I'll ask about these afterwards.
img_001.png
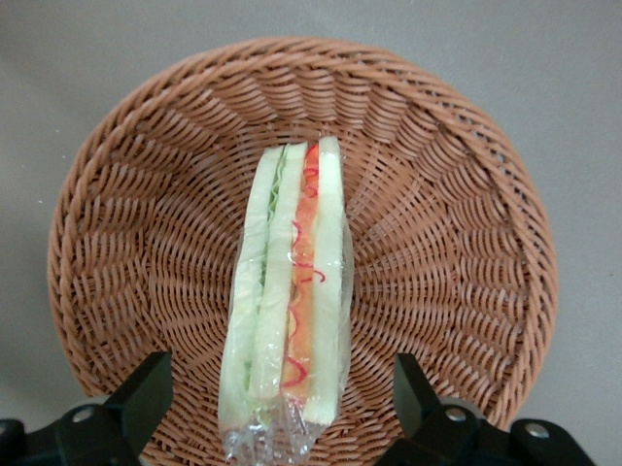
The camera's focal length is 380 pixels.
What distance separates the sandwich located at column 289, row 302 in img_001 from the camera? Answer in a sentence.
Seen from the camera, the sandwich located at column 289, row 302 in img_001 lies at a depth of 16.4 centimetres.

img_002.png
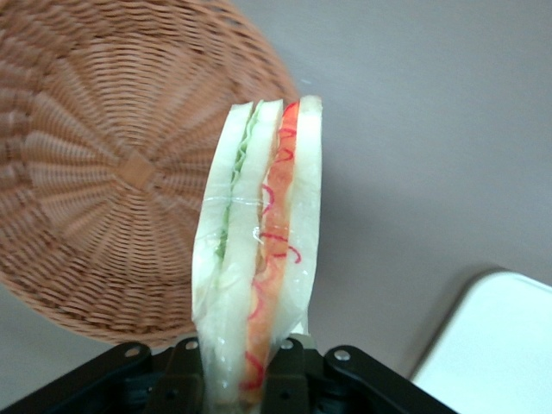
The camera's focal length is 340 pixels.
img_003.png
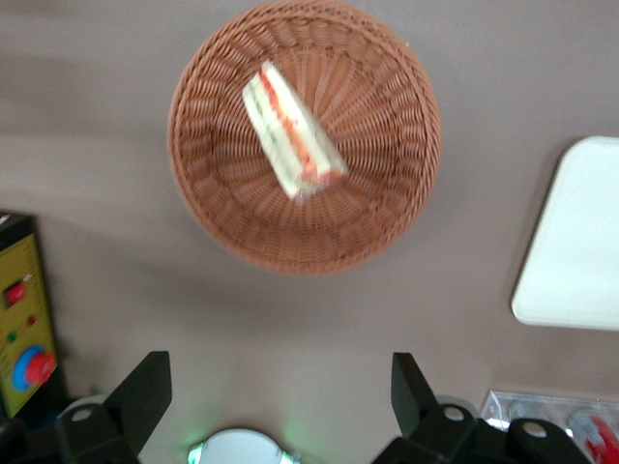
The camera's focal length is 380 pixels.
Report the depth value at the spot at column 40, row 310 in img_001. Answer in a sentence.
The distance from the camera to the spot at column 40, row 310 in img_001 comes out to 28.9 centimetres.

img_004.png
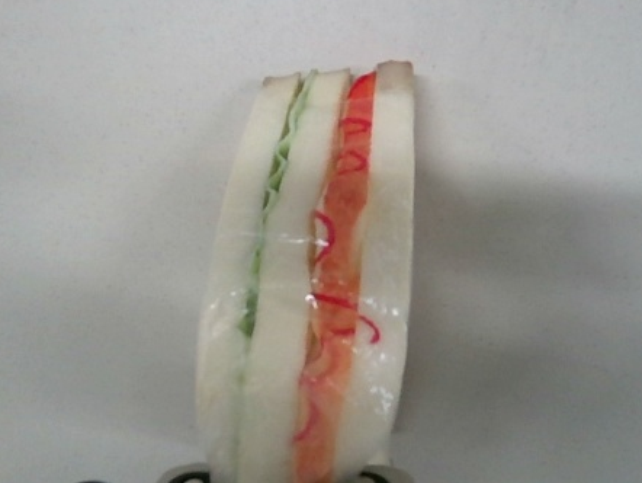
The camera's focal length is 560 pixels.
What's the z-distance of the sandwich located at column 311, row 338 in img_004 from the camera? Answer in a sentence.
The distance from the camera to the sandwich located at column 311, row 338 in img_004 comes out to 11.6 centimetres.

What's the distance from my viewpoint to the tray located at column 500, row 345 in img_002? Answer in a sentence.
Looking through the camera, the tray located at column 500, row 345 in img_002 is about 31.8 centimetres away.

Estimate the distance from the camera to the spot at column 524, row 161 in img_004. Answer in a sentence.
In camera coordinates, the spot at column 524, row 161 in img_004 has a depth of 18.5 centimetres.

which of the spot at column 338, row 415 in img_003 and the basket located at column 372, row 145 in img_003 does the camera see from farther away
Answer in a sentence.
Measured from the camera, the farther of the spot at column 338, row 415 in img_003 and the basket located at column 372, row 145 in img_003 is the spot at column 338, row 415 in img_003.

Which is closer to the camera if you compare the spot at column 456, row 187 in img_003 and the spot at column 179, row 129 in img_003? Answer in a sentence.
Of the spot at column 179, row 129 in img_003 and the spot at column 456, row 187 in img_003, the one nearer the lens is the spot at column 179, row 129 in img_003.

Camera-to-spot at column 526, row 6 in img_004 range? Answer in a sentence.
The spot at column 526, row 6 in img_004 is at a depth of 17.3 centimetres.

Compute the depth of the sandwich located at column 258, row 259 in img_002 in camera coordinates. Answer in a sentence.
The depth of the sandwich located at column 258, row 259 in img_002 is 12.0 centimetres.

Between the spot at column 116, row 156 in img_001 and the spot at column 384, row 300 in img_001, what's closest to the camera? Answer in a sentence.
Weighing the spot at column 116, row 156 in img_001 against the spot at column 384, row 300 in img_001 for camera distance, the nearer is the spot at column 116, row 156 in img_001.

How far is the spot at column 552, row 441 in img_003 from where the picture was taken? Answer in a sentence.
The distance from the camera to the spot at column 552, row 441 in img_003 is 9.1 centimetres.

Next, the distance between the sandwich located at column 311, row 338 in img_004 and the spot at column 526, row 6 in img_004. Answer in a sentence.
distance from the sandwich located at column 311, row 338 in img_004 to the spot at column 526, row 6 in img_004 is roughly 12.6 centimetres

